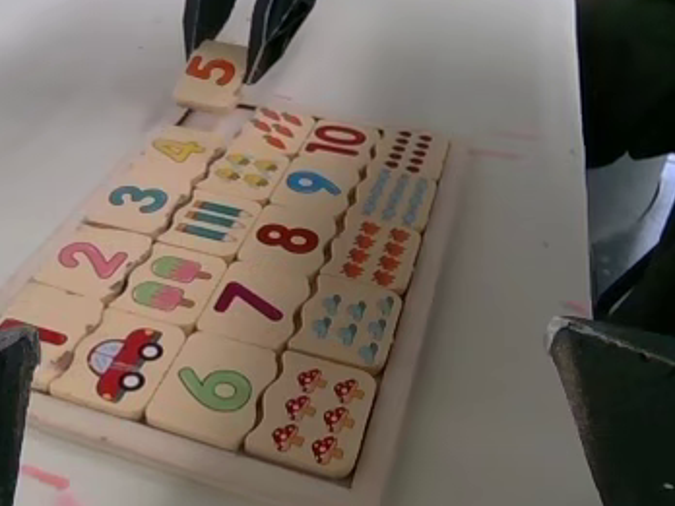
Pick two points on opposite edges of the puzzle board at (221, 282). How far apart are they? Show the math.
Actual size ≈ 12.6 cm
Edges: (55, 236), (421, 339)
Size in the image = √((421 − 55)² + (339 − 236)²) = 380 px
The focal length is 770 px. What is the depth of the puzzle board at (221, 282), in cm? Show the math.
Depth = focal length × actual size / size in the image = 770 × 12.6 / 380 = 25.5 cm
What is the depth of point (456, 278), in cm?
25.9
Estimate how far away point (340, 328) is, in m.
0.23
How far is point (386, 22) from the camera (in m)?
0.44
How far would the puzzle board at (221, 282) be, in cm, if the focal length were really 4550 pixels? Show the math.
Depth = focal length × actual size / size in the image = 4550 × 12.6 / 380 = 150.9 cm
